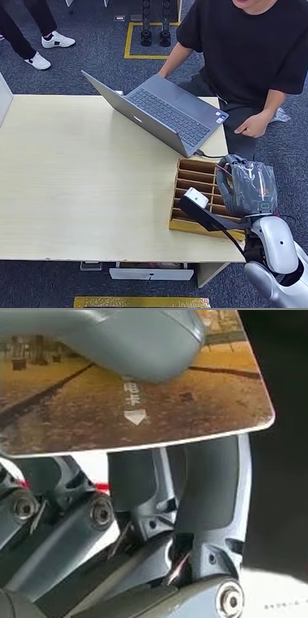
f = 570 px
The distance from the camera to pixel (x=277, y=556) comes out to 71 centimeters.
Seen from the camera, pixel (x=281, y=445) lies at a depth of 70 centimeters.
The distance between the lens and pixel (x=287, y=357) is 72 centimeters.
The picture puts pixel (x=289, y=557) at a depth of 70 centimeters.
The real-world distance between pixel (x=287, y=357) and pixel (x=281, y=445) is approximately 12 centimeters.
